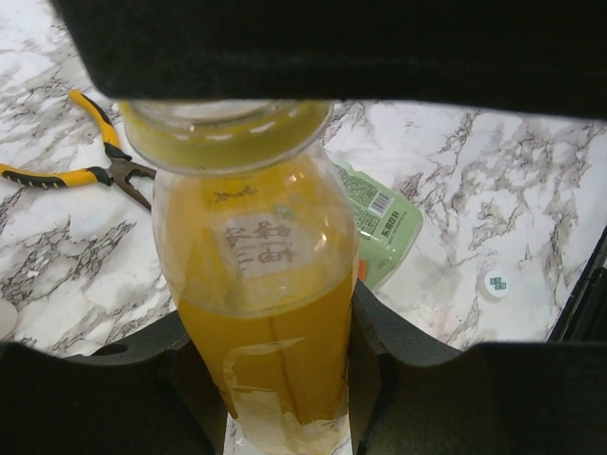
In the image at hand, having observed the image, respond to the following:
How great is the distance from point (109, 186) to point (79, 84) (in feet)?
0.44

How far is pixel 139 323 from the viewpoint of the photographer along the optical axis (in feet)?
1.04

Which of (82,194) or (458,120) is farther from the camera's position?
(458,120)

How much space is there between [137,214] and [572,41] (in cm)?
37.1

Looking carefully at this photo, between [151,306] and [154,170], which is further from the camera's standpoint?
[154,170]

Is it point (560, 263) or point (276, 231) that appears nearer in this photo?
point (276, 231)

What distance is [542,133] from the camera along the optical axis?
485mm

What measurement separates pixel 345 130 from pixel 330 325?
375mm

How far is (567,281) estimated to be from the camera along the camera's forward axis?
40.5 centimetres

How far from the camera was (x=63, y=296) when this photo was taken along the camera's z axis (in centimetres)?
31.6

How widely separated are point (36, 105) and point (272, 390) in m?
0.42

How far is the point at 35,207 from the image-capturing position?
34.1 centimetres

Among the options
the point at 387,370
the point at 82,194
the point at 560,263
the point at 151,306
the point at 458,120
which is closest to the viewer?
the point at 387,370

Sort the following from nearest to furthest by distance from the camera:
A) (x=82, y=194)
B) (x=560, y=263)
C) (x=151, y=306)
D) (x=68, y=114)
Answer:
(x=151, y=306), (x=82, y=194), (x=68, y=114), (x=560, y=263)

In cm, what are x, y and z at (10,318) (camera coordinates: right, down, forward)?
(-22.8, 7.1, 29.0)

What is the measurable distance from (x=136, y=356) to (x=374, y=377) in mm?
46

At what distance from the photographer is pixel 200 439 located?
3.46 inches

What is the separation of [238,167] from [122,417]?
0.134 feet

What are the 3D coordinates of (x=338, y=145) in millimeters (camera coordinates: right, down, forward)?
(40, -93, 424)

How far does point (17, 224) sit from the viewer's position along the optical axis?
333 mm

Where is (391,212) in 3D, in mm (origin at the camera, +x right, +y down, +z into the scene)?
(72, -12, 308)

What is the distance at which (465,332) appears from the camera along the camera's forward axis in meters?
0.36

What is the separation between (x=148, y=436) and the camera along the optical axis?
0.202 feet
